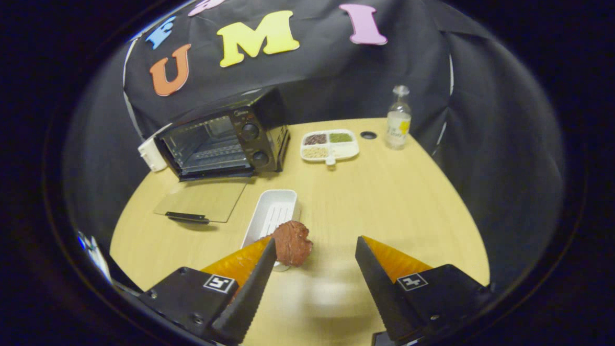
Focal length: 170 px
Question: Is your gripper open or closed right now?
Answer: Open

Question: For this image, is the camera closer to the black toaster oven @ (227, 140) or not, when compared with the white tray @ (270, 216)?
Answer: No

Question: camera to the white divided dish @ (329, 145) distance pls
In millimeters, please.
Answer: Around 458 mm

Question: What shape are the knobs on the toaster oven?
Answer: Round

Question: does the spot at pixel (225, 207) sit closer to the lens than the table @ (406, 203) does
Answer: No

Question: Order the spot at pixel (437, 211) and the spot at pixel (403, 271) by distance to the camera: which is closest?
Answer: The spot at pixel (403, 271)

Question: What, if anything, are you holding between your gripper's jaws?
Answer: I'm not holding anything between the jaws, though a reddish-brown lump is right by the left one.

